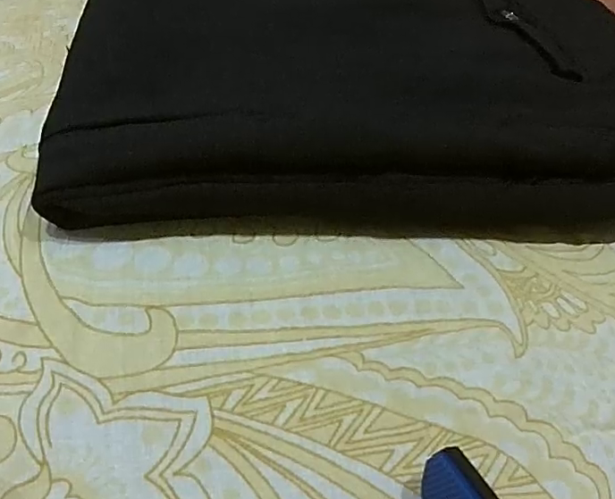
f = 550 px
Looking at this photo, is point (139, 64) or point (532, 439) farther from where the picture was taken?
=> point (139, 64)
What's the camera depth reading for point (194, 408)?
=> 12 cm
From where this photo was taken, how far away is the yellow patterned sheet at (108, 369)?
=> 13 cm
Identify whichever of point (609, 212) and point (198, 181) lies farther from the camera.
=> point (609, 212)
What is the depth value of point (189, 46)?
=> 21 cm
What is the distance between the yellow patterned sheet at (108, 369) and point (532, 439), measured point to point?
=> 11 cm
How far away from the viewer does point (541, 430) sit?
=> 13 cm
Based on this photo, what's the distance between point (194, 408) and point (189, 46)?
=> 15 cm
